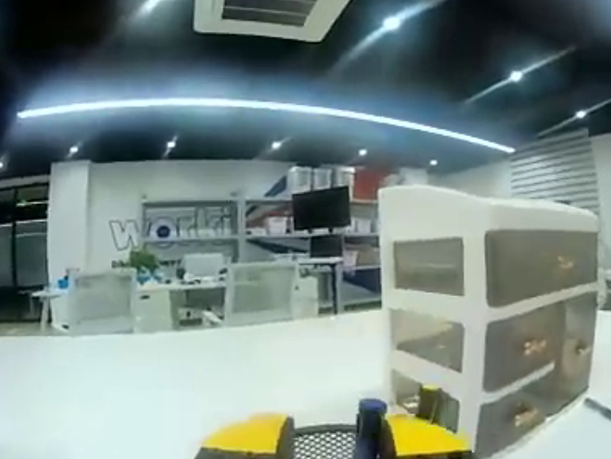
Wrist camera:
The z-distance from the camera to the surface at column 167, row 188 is 491.8 cm.
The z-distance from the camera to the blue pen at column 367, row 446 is 9.5 cm.
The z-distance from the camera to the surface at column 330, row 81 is 339.8 cm.
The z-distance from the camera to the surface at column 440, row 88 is 343.4 cm.
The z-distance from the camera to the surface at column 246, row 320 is 185.9 cm.
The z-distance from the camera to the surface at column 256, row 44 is 271.3 cm.
